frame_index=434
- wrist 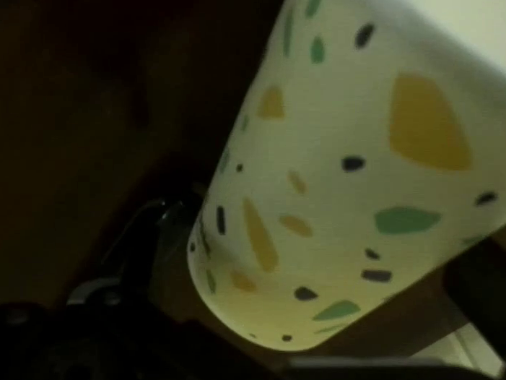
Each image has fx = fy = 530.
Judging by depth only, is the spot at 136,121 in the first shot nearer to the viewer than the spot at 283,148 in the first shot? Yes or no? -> no
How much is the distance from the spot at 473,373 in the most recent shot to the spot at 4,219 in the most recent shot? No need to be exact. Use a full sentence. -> The spot at 473,373 in the most recent shot and the spot at 4,219 in the most recent shot sit about 16 cm from each other.
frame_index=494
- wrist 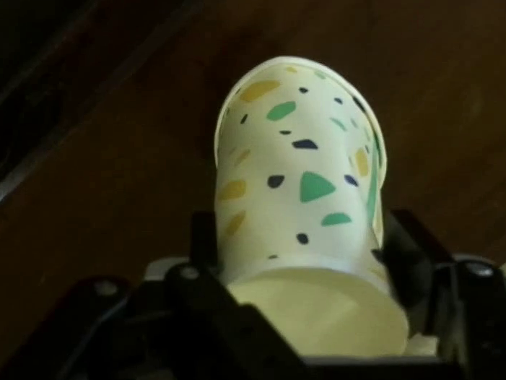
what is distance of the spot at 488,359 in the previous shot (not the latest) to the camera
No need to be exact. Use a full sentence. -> The range from the camera to the spot at 488,359 in the previous shot (not the latest) is 30 cm.
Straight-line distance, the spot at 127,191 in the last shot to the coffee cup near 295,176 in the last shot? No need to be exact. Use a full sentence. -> Taking depth into account, the spot at 127,191 in the last shot and the coffee cup near 295,176 in the last shot are 13 cm apart.
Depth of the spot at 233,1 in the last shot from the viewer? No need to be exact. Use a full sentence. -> Seen from the camera, the spot at 233,1 in the last shot lies at a depth of 25 cm.
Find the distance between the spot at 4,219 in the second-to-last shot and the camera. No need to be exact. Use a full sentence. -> The spot at 4,219 in the second-to-last shot lies at roughly 19 cm from the camera.
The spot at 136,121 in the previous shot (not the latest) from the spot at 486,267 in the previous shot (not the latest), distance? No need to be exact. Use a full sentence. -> The Euclidean distance from the spot at 136,121 in the previous shot (not the latest) to the spot at 486,267 in the previous shot (not the latest) measures 11 cm.
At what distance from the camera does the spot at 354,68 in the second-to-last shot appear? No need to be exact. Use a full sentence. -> The distance between the lens and the spot at 354,68 in the second-to-last shot is 10 cm.
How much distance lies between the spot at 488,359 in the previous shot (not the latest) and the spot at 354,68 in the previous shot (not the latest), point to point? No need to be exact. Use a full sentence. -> The spot at 488,359 in the previous shot (not the latest) and the spot at 354,68 in the previous shot (not the latest) are 25 cm apart.
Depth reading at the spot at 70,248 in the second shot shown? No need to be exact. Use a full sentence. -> Relative to the camera, the spot at 70,248 in the second shot shown sits at a depth of 28 cm.
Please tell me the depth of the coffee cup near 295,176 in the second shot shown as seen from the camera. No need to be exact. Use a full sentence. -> From the lens, the coffee cup near 295,176 in the second shot shown is about 17 cm away.
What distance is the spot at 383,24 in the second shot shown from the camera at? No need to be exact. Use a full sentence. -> The spot at 383,24 in the second shot shown is at a depth of 28 cm.
